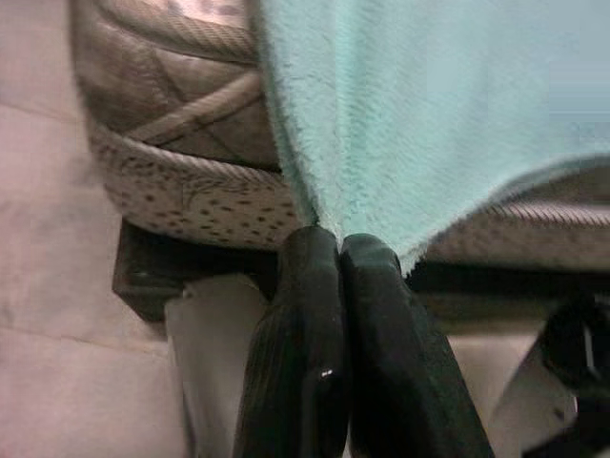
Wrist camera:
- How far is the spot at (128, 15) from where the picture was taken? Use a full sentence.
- The spot at (128, 15) appears at a camera distance of 15.6 cm.
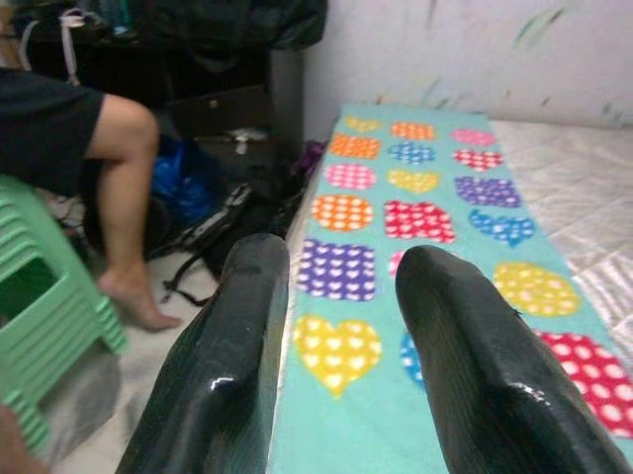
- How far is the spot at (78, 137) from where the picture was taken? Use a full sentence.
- The spot at (78, 137) appears at a camera distance of 83.6 cm.
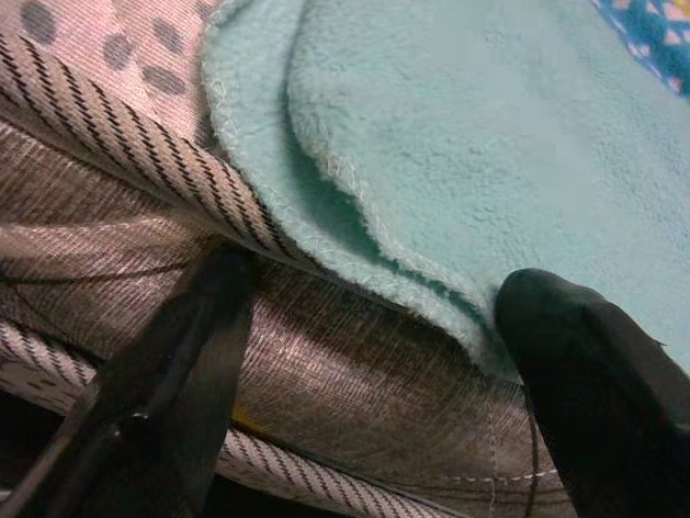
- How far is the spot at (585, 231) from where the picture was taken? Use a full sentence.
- The spot at (585, 231) appears at a camera distance of 12.9 cm.
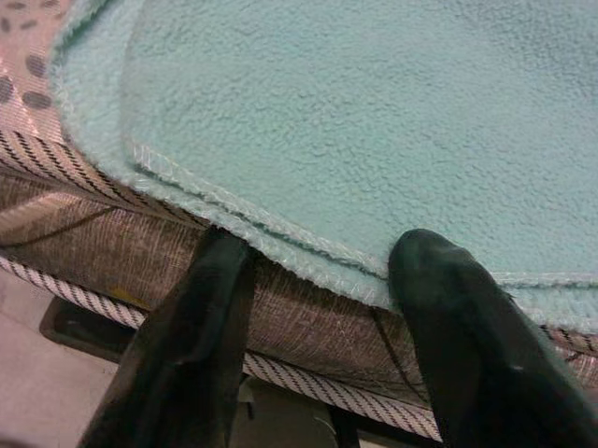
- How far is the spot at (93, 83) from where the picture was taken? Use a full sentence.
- The spot at (93, 83) appears at a camera distance of 9.7 cm.
